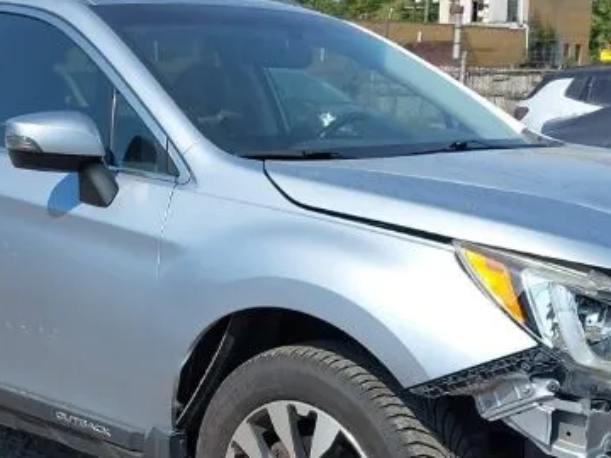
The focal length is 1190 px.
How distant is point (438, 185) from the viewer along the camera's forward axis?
3.21 metres

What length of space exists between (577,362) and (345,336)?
2.23 feet

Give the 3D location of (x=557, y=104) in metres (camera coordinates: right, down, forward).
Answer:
(2.49, -1.22, 12.16)

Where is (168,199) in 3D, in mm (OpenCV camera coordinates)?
(-395, -85, 3440)

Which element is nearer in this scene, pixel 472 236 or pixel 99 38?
pixel 472 236

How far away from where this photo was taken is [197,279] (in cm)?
331

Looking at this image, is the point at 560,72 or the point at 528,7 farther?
the point at 528,7

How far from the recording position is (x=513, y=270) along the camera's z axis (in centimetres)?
282

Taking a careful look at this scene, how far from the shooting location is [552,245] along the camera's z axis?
9.21ft

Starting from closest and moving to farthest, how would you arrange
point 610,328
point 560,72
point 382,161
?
point 610,328
point 382,161
point 560,72

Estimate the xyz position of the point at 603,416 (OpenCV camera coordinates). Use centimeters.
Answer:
(66, 42, 267)

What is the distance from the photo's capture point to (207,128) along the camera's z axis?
3.55 meters

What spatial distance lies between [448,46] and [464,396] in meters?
43.2

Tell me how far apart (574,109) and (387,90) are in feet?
26.4

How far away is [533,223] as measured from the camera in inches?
114

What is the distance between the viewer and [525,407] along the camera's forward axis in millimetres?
2727

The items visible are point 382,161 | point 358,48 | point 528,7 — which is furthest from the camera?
point 528,7

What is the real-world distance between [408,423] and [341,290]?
0.37 m

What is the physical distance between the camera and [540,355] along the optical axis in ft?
8.90

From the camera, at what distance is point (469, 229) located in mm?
2899

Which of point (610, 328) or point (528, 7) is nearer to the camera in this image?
point (610, 328)

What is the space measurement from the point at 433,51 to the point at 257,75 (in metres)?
36.5

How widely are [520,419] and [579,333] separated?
237 millimetres
